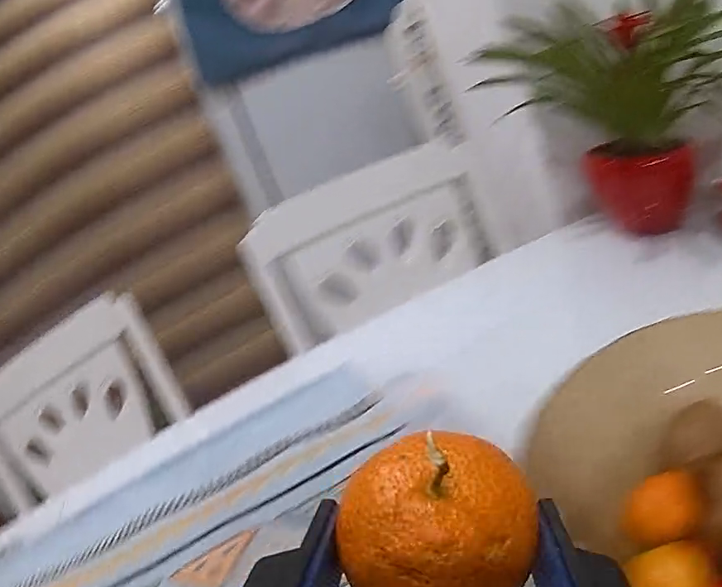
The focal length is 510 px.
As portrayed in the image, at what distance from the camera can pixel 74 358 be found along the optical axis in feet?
2.33

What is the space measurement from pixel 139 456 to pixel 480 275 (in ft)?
1.64

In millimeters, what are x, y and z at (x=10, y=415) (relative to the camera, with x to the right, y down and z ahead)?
(-583, 162, 676)

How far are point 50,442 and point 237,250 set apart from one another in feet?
3.91

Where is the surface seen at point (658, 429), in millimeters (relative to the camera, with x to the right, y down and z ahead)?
(189, 81, 277)

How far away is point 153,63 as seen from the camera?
1.58 metres

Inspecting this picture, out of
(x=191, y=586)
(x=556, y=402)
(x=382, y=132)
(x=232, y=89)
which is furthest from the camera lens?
(x=382, y=132)

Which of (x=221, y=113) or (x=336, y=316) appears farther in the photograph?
(x=221, y=113)

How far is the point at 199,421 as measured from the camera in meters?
0.59

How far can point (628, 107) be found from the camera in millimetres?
531

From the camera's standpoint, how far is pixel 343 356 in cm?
59.5

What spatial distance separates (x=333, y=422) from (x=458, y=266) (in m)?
0.39

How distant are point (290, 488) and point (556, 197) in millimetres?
564

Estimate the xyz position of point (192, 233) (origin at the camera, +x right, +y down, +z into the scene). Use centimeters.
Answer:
(-60.6, -22.8, 176.5)

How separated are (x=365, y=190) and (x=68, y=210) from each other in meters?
1.38

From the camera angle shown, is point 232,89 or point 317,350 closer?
point 317,350

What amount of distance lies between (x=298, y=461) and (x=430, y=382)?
146mm

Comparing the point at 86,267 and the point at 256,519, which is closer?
the point at 256,519

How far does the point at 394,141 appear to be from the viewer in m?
1.19

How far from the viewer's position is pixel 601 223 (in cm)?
69.1

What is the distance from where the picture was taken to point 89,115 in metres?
1.56

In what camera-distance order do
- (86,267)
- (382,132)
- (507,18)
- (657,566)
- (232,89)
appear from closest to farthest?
(657,566), (507,18), (232,89), (382,132), (86,267)

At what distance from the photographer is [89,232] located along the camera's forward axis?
1.65m
